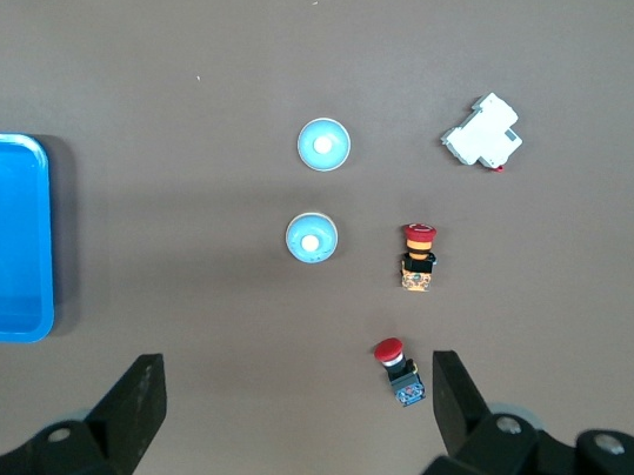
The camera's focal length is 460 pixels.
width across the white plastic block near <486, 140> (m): 0.080
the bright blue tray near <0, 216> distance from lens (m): 0.581
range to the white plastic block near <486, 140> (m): 0.518
